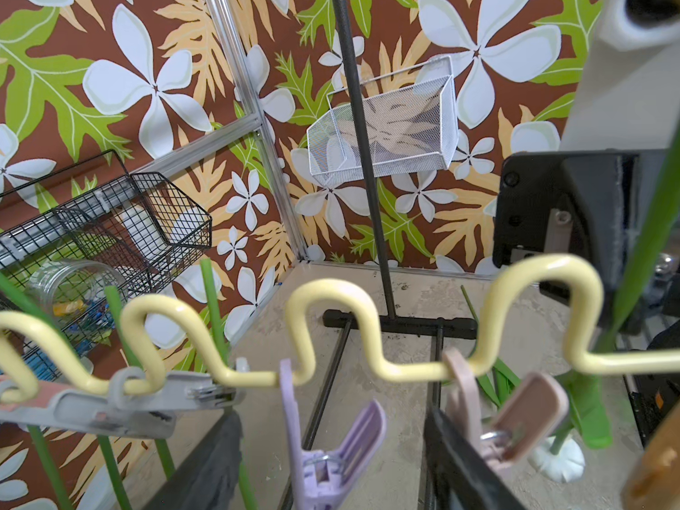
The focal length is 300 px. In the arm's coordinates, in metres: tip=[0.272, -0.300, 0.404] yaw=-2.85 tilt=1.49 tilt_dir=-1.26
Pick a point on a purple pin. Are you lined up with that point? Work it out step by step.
Purple pin: pixel (329, 458)
Going straight down, the gripper lands at: (342, 441)
Gap right in the image ~ -0.003 m
Gap up in the image ~ -0.009 m
Image right, in the arm's axes = (cos(yaw), sin(yaw)) = (cos(-2.85), sin(-2.85)) = (-0.958, -0.287)
Image up, in the arm's axes = (-sin(yaw), cos(yaw)) = (0.287, -0.958)
Move = gap right * image right + gap up * image up = -0.003 * (-0.958, -0.287) + (-0.009) * (0.287, -0.958) = (0.000, 0.009) m
Goal = tip + move = (0.272, -0.300) + (0.000, 0.009) = (0.272, -0.291) m
Length of the move = sqrt(0.000**2 + 0.009**2) = 0.009 m
Lined up (within 0.02 m)? 0.009 < 0.02, so yes
